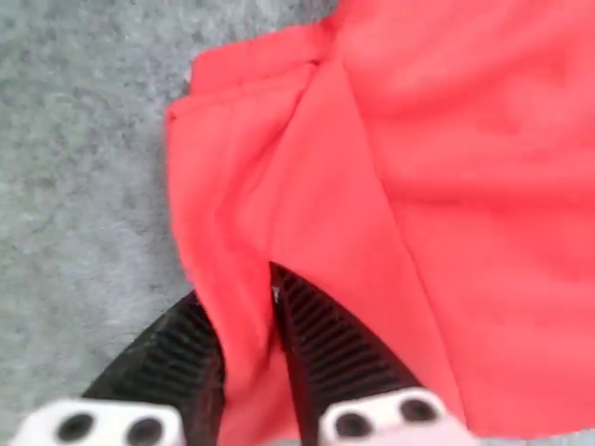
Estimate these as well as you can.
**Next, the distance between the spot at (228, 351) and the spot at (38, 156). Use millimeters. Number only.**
73

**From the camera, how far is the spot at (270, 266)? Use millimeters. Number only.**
128

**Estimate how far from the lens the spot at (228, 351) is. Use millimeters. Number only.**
106

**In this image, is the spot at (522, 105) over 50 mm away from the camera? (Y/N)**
Y.

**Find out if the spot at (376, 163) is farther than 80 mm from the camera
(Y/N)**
Y.

